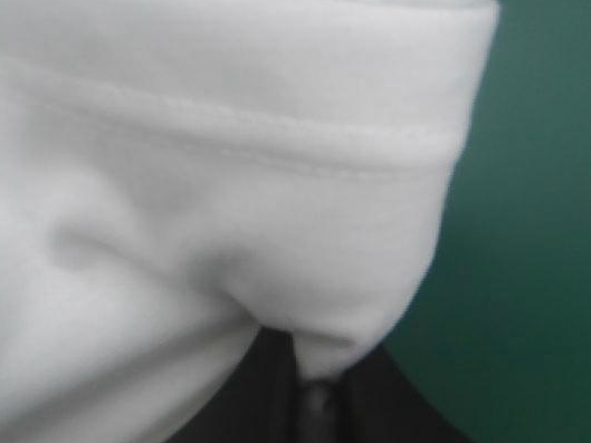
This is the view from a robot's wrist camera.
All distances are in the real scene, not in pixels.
1. What's the length of the vector from pixel [274, 395] to pixel [420, 417]? Reply in plain English.
Straight line: 2.2 centimetres.
2. Using depth, how far is pixel [248, 434] from pixel [285, 381]? Reply in plain English.
Best guess: 1.6 centimetres.
3. In this picture, how far from the camera is pixel [420, 417]? Reply in plain English.
Depth: 7.8 centimetres.
4. Find the distance between pixel [279, 403] and the camera. Reply in plain English.
8.3 centimetres or so.
5. How far from the camera would you say pixel [285, 381] is? Reply in plain English.
8.9 centimetres.
